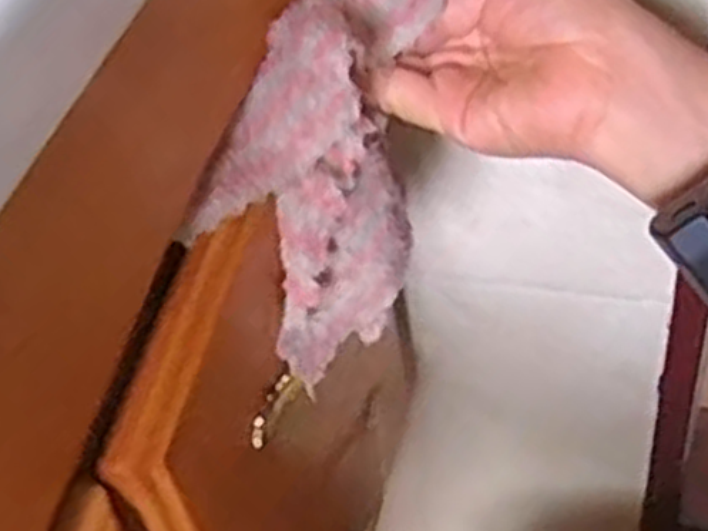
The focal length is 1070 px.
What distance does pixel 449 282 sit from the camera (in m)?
0.70

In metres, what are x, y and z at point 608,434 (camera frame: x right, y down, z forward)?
(0.197, 0.130, 0.818)

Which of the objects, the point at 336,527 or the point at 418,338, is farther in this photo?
the point at 418,338

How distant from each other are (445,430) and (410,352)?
102 millimetres

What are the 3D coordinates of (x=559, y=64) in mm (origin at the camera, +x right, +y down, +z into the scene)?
(75, -73, 382)

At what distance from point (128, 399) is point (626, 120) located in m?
0.19

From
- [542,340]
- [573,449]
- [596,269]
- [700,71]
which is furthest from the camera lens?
[573,449]

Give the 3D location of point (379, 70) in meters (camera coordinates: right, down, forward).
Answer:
(0.010, -0.075, 0.410)

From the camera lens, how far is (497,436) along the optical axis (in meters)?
0.84

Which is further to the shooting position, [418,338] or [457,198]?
[418,338]

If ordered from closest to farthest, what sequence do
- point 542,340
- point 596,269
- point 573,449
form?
point 596,269, point 542,340, point 573,449

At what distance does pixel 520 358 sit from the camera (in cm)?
75.4

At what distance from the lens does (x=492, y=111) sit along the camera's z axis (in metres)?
0.40

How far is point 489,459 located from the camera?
2.850 feet

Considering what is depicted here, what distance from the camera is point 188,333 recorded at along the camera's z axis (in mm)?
366

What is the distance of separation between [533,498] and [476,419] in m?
0.12

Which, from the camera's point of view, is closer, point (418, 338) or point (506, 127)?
point (506, 127)

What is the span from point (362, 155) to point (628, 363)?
38.6cm

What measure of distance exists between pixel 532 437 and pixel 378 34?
50.0 cm

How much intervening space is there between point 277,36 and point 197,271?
93mm

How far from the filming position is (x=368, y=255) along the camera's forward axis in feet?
1.42

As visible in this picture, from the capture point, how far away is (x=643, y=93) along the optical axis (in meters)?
0.37

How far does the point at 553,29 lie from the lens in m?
0.39
